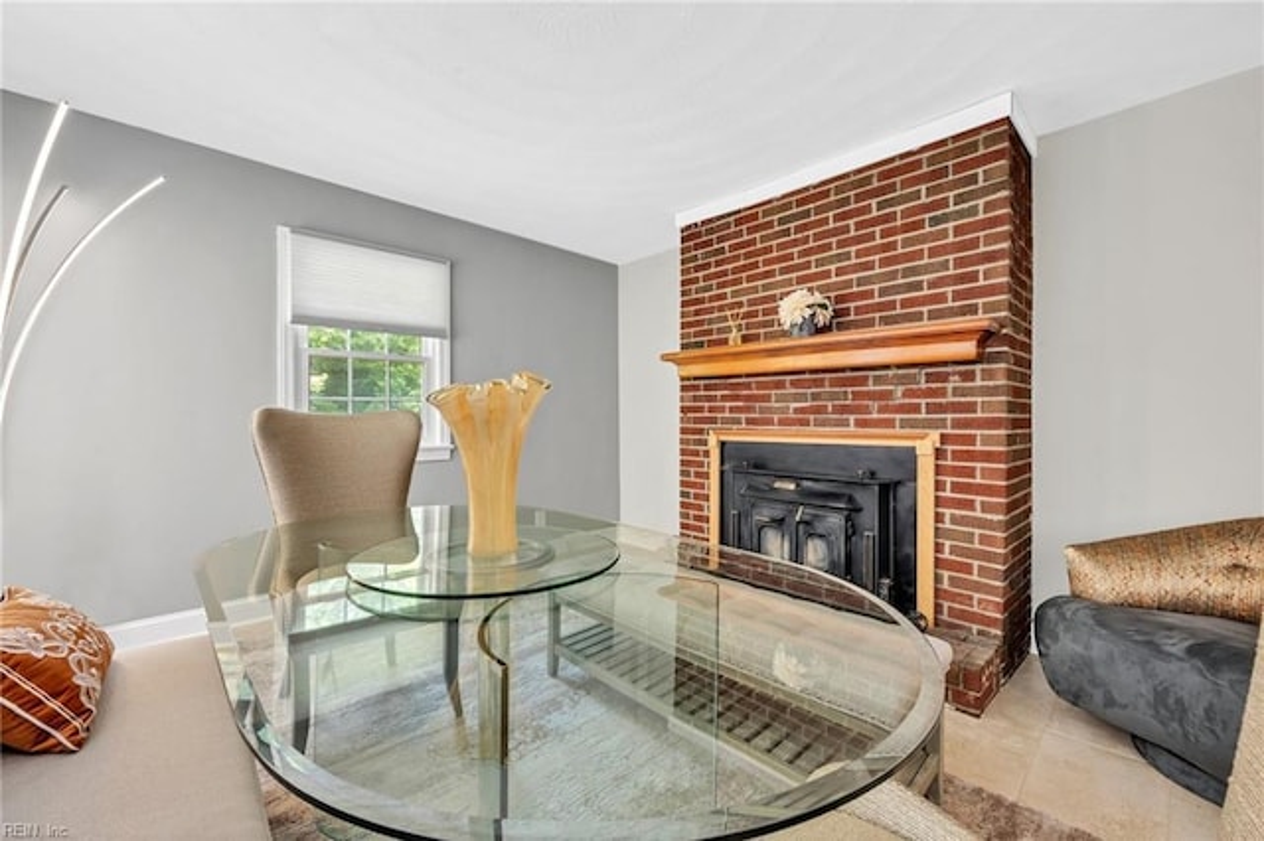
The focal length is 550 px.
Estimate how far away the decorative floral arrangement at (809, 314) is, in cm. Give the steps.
Opposite edges: (777, 312), (834, 312)
Physical size: about 26.8 cm
Size in pixels = 834 - 777 = 57 px
Distance = focal length * physical size / size in pixels = 550 * 26.8 / 57 = 258.6 cm
